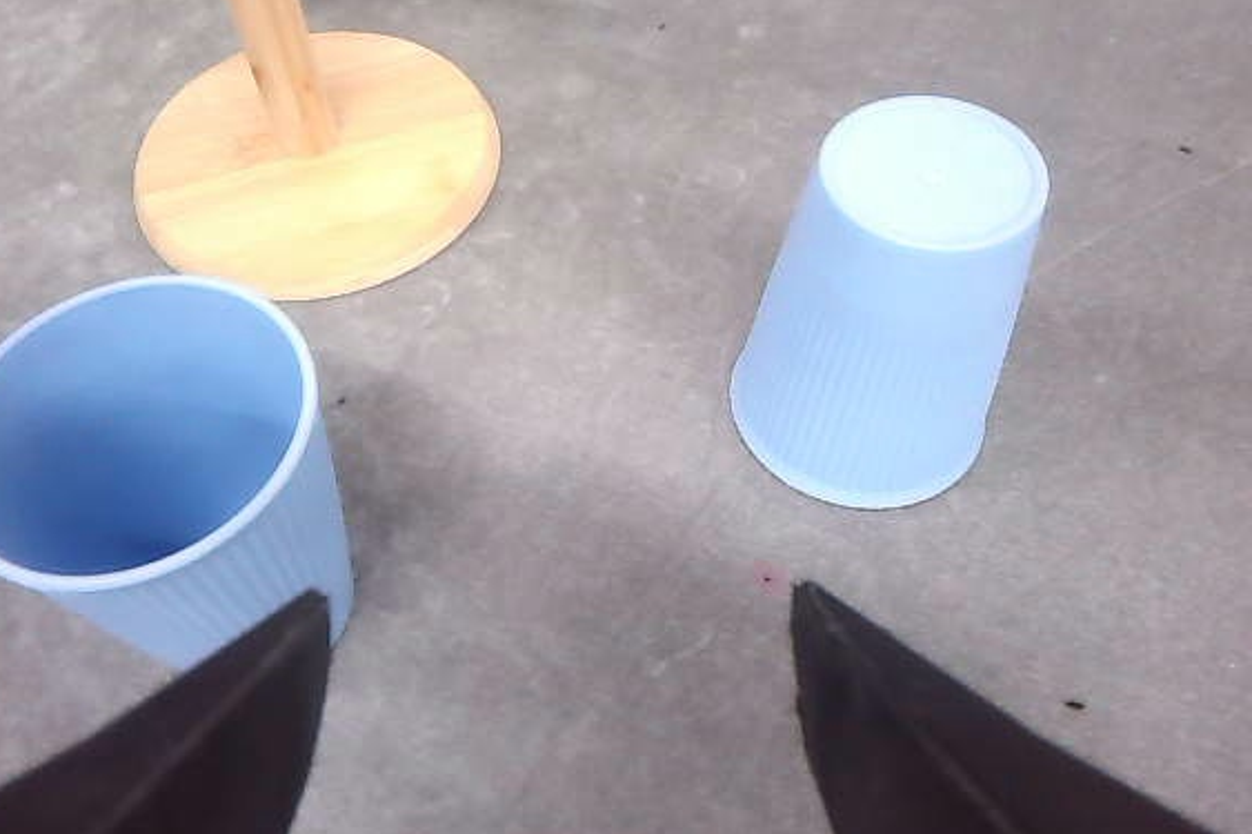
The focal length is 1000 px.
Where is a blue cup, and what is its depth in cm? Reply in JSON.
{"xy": [136, 461], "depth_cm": 28.2}
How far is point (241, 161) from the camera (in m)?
0.410
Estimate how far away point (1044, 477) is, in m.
0.326
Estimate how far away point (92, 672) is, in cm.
30.4
